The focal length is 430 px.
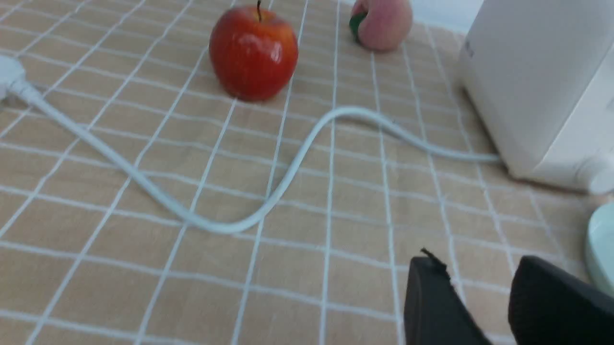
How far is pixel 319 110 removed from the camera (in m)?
0.371

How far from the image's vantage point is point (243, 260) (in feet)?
0.775

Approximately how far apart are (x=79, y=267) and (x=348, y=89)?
0.914 feet

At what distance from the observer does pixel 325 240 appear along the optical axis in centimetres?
26.0

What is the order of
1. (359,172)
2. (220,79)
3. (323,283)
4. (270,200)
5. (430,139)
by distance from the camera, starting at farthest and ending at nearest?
(430,139) > (220,79) > (359,172) > (270,200) > (323,283)

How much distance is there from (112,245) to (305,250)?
10.4 centimetres

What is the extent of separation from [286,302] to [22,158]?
0.178m

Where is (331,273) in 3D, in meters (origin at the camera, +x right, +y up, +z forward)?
(0.012, -0.054, 0.242)

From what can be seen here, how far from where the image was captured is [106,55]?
0.360 m

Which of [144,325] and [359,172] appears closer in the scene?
[144,325]

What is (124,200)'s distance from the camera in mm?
251

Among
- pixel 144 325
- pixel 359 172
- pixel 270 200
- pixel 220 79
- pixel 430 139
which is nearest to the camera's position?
pixel 144 325

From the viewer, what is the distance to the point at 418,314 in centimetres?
8.5

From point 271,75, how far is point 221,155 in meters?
0.080

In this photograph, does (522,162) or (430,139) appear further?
(430,139)

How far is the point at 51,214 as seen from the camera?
0.761 feet

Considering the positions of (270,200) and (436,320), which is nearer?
(436,320)

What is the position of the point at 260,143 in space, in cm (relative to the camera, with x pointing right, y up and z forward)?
(-3.6, 2.6, 32.0)

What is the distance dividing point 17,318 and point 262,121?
0.206 m

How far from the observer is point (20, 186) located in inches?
9.52

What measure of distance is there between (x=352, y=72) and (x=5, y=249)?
0.330 metres

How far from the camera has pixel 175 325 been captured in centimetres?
20.1

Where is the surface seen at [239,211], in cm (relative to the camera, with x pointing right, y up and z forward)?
(-4.3, -2.0, 26.4)
